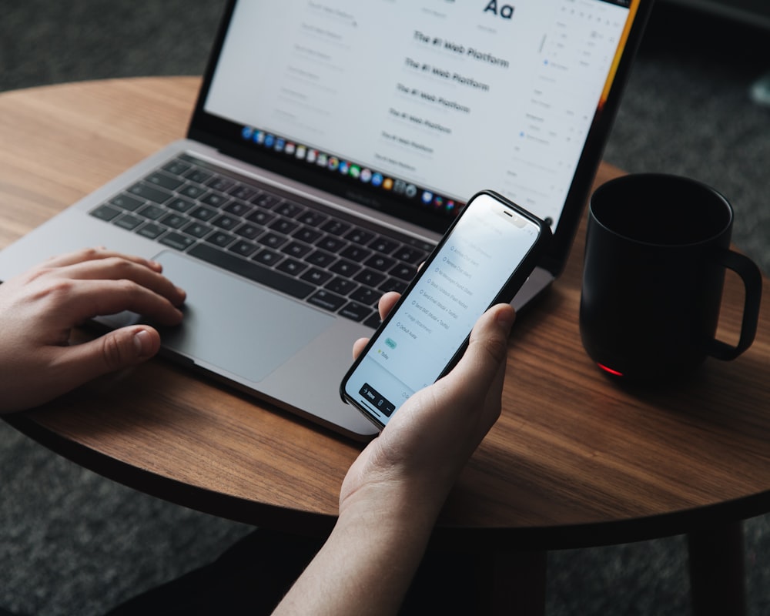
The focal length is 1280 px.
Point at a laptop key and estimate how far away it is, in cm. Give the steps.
Location: (252, 270)
Edge pixels: (190, 249), (310, 292)
Size in pixels = sqrt((310 - 190)^2 + (292 - 249)^2) = 127 px
Actual size ≈ 8.2 cm
Depth = focal length * actual size / size in pixels = 1280 * 8.2 / 127 = 82.6 cm
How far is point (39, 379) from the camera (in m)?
0.715
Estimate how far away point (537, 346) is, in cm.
78.6
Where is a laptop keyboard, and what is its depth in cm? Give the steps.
Location: (268, 238)
Edge pixels: (111, 199), (406, 282)
Size in pixels = sqrt((406 - 111)^2 + (282 - 199)^2) = 306 px
Actual size ≈ 20.6 cm
Depth = focal length * actual size / size in pixels = 1280 * 20.6 / 306 = 86.2 cm
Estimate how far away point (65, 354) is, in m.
0.723
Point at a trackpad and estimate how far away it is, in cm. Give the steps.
Location: (236, 322)
Edge pixels: (155, 259), (302, 346)
Size in pixels = sqrt((302 - 155)^2 + (346 - 259)^2) = 171 px
Actual size ≈ 10.4 cm
Depth = focal length * actual size / size in pixels = 1280 * 10.4 / 171 = 77.8 cm
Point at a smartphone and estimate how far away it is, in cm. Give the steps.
Location: (446, 303)
Edge pixels: (360, 410), (522, 209)
Size in pixels = sqrt((522 - 360)^2 + (410 - 209)^2) = 258 px
Actual size ≈ 14.1 cm
Depth = focal length * actual size / size in pixels = 1280 * 14.1 / 258 = 70.0 cm
